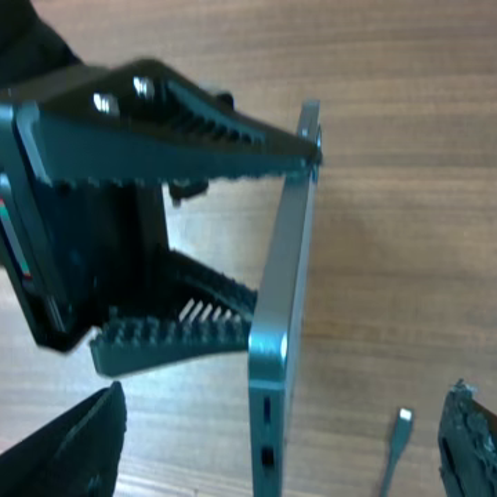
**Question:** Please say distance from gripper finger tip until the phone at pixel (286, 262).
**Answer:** It's 0.032 meters.

